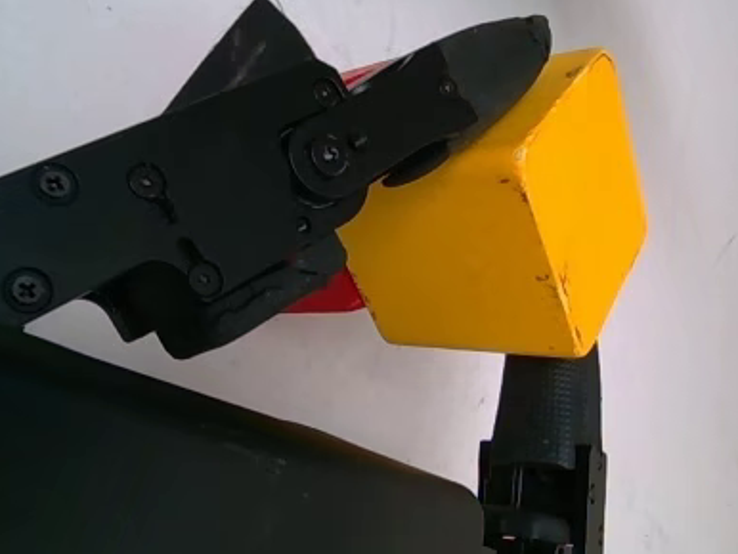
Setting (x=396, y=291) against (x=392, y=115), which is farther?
(x=396, y=291)

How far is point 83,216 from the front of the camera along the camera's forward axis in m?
0.075

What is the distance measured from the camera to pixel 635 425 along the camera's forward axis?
388mm

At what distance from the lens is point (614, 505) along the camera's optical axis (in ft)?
1.212

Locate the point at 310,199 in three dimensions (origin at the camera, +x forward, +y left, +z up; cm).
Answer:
(9.1, 0.7, 0.9)

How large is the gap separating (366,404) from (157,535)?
7.07 inches

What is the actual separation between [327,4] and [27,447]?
7.53 inches

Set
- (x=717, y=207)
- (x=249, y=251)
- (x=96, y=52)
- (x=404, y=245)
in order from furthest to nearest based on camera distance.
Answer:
1. (x=717, y=207)
2. (x=96, y=52)
3. (x=404, y=245)
4. (x=249, y=251)

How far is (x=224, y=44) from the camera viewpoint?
196mm

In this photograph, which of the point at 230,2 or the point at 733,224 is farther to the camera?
the point at 733,224

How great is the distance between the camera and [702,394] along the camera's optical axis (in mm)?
467

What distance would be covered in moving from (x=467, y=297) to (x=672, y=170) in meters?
0.357

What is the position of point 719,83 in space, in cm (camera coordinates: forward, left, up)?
(49.7, -23.7, 13.1)

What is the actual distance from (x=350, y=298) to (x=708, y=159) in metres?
0.398

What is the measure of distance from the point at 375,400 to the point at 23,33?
0.142 metres

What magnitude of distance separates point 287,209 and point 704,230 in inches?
17.77

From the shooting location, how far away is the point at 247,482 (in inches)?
2.71

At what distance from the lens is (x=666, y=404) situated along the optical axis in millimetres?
422

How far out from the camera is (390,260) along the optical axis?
126 millimetres

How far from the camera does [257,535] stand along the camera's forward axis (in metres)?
0.069

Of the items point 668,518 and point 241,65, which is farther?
point 668,518

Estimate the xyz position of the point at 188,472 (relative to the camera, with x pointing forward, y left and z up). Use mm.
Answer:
(65, 15, -17)

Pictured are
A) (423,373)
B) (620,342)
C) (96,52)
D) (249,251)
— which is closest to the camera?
(249,251)
